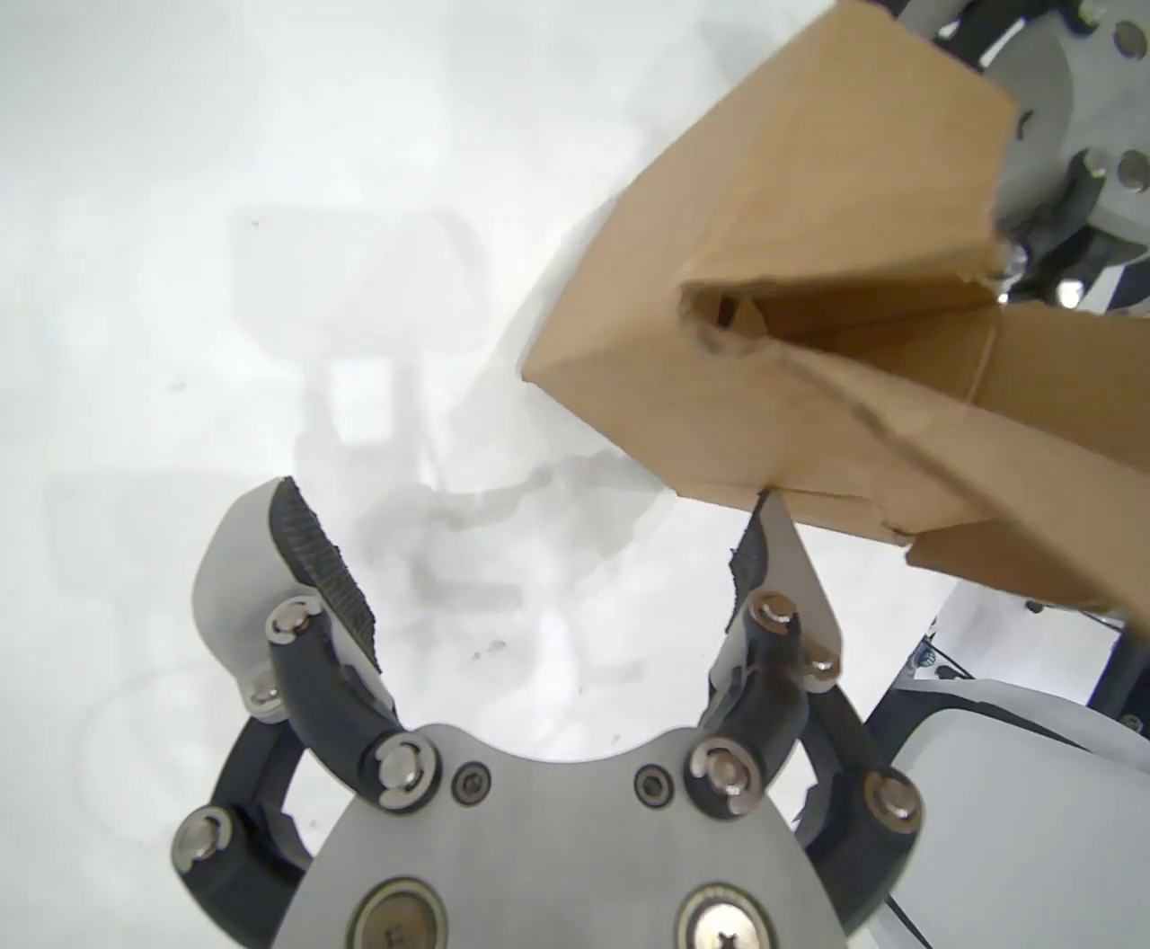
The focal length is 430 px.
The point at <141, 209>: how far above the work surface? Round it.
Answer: About 0 cm
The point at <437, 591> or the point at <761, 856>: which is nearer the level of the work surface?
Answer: The point at <437, 591>
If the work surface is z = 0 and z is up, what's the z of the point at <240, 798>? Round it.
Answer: About 8 cm
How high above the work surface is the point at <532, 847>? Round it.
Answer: About 11 cm
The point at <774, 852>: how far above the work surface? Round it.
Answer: About 12 cm
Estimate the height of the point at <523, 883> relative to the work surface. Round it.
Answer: About 11 cm
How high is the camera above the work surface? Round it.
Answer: About 15 cm
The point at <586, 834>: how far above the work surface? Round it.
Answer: About 11 cm
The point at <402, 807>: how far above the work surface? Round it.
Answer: About 10 cm
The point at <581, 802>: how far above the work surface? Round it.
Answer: About 10 cm
